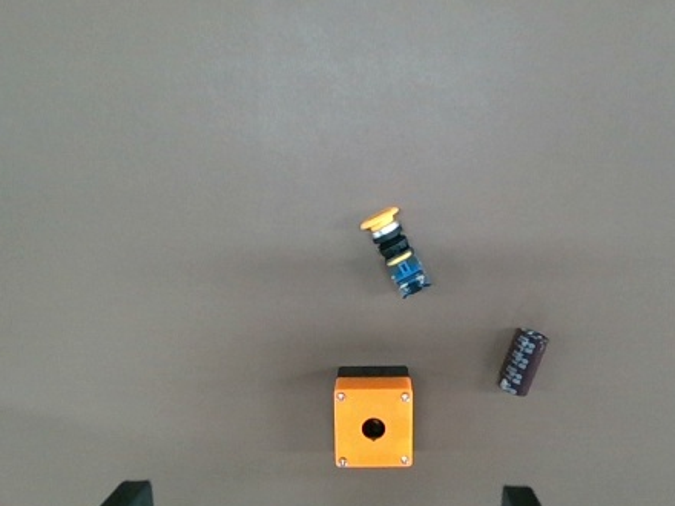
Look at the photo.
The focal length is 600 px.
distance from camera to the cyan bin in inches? I can't tell, because I don't see any cyan bin.
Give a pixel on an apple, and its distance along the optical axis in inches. I don't see an apple.
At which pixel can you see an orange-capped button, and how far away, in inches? <398, 253>, 21 inches
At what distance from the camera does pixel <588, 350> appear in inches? 23 inches.
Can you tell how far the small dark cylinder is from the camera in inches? 22 inches.
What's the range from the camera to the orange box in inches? 22 inches.
